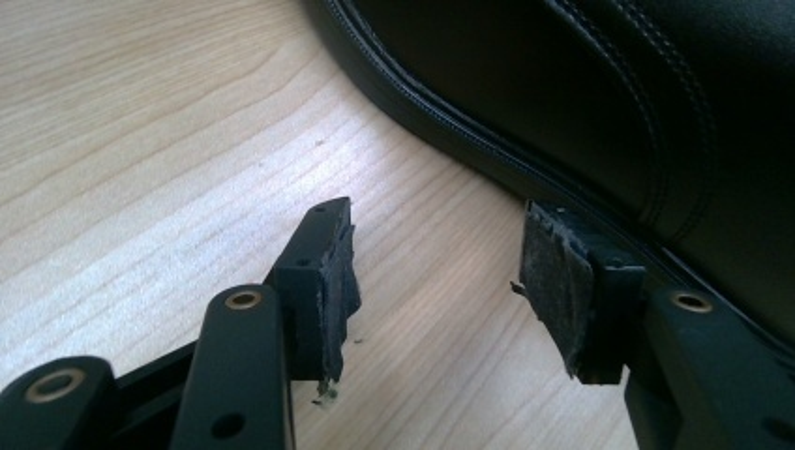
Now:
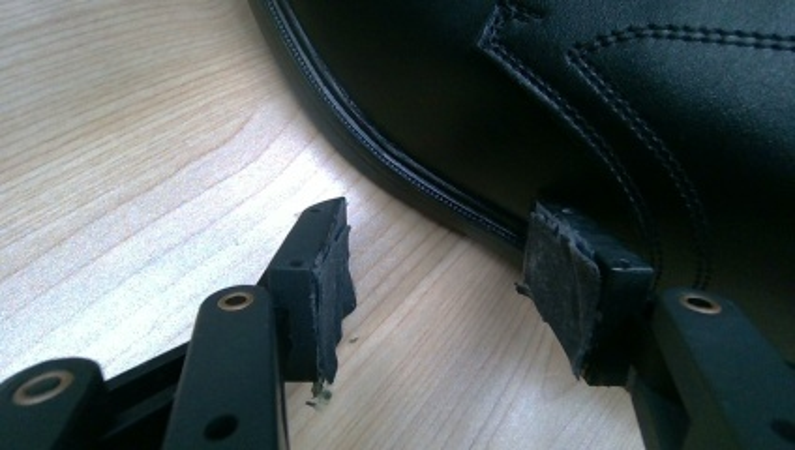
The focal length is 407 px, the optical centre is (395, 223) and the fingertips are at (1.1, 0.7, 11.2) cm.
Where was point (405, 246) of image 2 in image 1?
[419, 181]
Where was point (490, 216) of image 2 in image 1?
[510, 150]
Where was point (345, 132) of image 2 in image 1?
[367, 65]
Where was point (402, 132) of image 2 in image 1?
[423, 62]
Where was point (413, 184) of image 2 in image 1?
[430, 117]
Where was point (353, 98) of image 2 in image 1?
[375, 29]
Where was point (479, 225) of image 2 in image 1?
[491, 158]
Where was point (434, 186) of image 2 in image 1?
[450, 118]
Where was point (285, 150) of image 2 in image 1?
[307, 84]
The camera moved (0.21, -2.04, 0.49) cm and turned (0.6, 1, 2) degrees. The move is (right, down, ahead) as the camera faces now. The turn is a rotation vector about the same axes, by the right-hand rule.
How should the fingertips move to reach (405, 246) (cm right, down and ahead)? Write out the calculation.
Same point in image 1: (419, 181)
Lens distortion: small
Without the rotation = (419, 181) rotated by (-0.6, -1, -2) degrees = (410, 185)
Shift in y = 185 − 246 = -61 px
Pixels from centre = 185 − 223 = -38 px
Depth = (focal length × move down − pixels from centre × move ahead) / shift = (407 × (-2.04) − (-38) × 0.49) / (-61) = (-830.28 − (-18.62)) / (-61) = -811.66 / (-61) = 13.3 cm
Right of the camera = (x − centre x) × depth / focal length = (405 − 395) × 13.3 / 407 = 0.3 cm
Down from the camera = (y − centre y) × depth / focal length = (246 − 223) × 13.3 / 407 = 0.8 cm
Offset = (right, down, depth) − fingertips = (0.3, 0.8, 13.3) − (1.1, 0.7, 11.2) = (-0.8, 0.1, 2.1) cm
Between the fingers? no
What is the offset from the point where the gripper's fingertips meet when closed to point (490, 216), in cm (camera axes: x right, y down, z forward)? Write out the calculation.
Same point in image 1: (510, 150)
Lens distortion: small
Without the rotation = (510, 150) rotated by (-0.6, -1, -2) degrees = (500, 151)
Shift in y = 151 − 216 = -65 px
Pixels from centre = 151 − 223 = -72 px
Depth = (focal length × move down − pixels from centre × move ahead) / shift = (407 × (-2.04) − (-72) × 0.49) / (-65) = (-830.28 − (-35.28)) / (-65) = -795 / (-65) = 12.2 cm
Right of the camera = (x − centre x) × depth / focal length = (490 − 395) × 12.2 / 407 = 2.8 cm
Down from the camera = (y − centre y) × depth / focal length = (216 − 223) × 12.2 / 407 = -0.2 cm
Offset = (right, down, depth) − fingertips = (2.8, -0.2, 12.2) − (1.1, 0.7, 11.2) = (1.7, -0.9, 1.0) cm
Between the fingers? maybe
